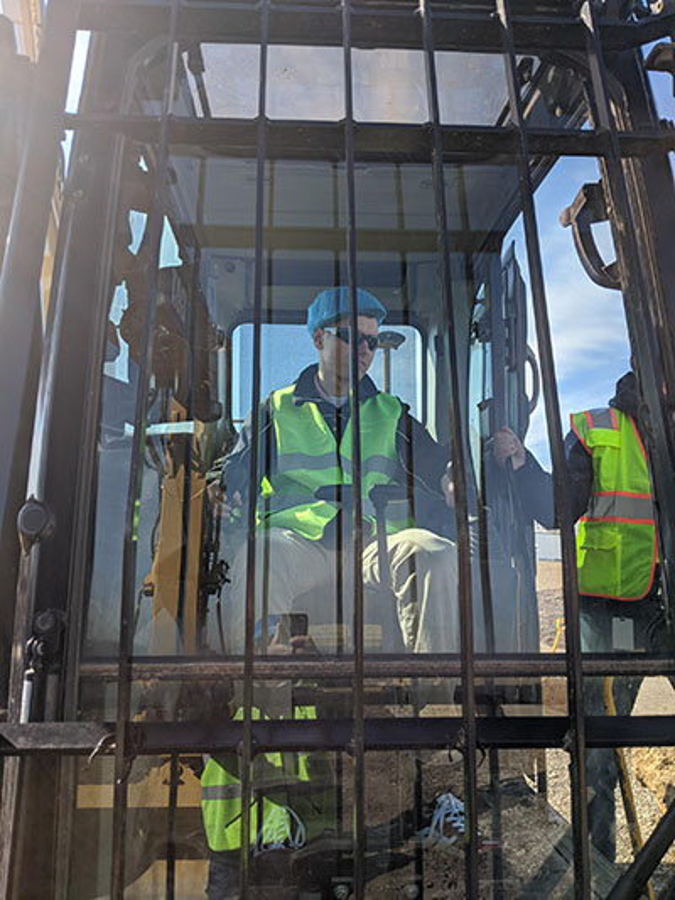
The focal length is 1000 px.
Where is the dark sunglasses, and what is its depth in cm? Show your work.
Location: (346, 336)
Endpoints: (324, 326), (378, 343)
Size in the image = √((378 − 324)² + (343 − 326)²) = 57 px
Physical size ≈ 18.0 cm
Distance from the camera = focal length × physical size / size in the image = 1000 × 18.0 / 57 = 315.8 cm
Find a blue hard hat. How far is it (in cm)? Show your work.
Location: (340, 308)
Endpoints: (307, 311), (380, 303)
Size in the image = √((380 − 307)² + (311 − 303)²) = 73 px
Physical size ≈ 21.9 cm
Distance from the camera = focal length × physical size / size in the image = 1000 × 21.9 / 73 = 300.0 cm
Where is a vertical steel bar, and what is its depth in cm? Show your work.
Location: (461, 480)
Endpoints: (427, 0), (475, 892)
Size in the image = √((475 − 427)² + (892 − 0)²) = 893 px
Physical size ≈ 191.7 cm
Distance from the camera = focal length × physical size / size in the image = 1000 × 191.7 / 893 = 214.7 cm
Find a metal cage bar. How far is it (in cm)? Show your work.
Location: (137, 473)
Endpoints: (117, 899), (178, 0)
Size in the image = √((178 − 117)² + (899 − 0)²) = 901 px
Physical size ≈ 186.8 cm
Distance from the camera = focal length × physical size / size in the image = 1000 × 186.8 / 901 = 207.3 cm
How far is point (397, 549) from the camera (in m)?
2.68
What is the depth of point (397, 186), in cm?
373.3
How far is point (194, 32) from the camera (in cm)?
243.9
